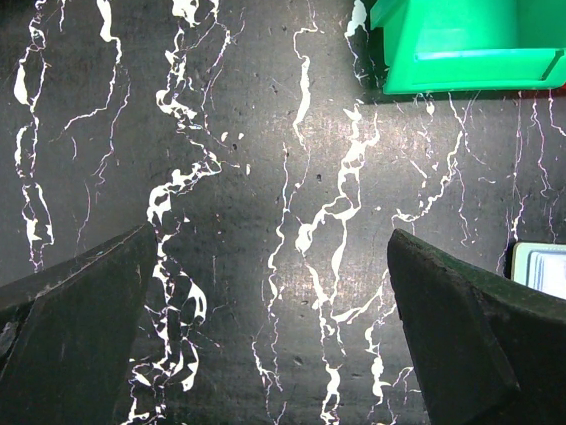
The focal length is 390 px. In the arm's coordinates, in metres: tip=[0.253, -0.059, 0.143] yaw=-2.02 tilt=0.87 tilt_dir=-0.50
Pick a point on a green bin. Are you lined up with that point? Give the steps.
Green bin: pixel (474, 17)
Where the gripper would land, going straight down: (262, 213)
Offset right in the picture ≈ 0.154 m
Offset up in the picture ≈ 0.144 m
Picture right, in the arm's axes = (cos(yaw), sin(yaw)) = (cos(-2.02), sin(-2.02)) = (-0.434, -0.901)
Picture up, in the arm's axes = (-sin(yaw), cos(yaw)) = (0.901, -0.434)
Move = offset right × picture right + offset up × picture up = 0.154 × (-0.434, -0.901) + 0.144 × (0.901, -0.434) = (0.063, -0.201) m
Goal = tip + move = (0.253, -0.059) + (0.063, -0.201) = (0.316, -0.260) m
Length of the move = √(0.063² + (-0.201)²) = 0.211 m
Lined up (within 0.02 m)? 0.211 ≥ 0.02, so no
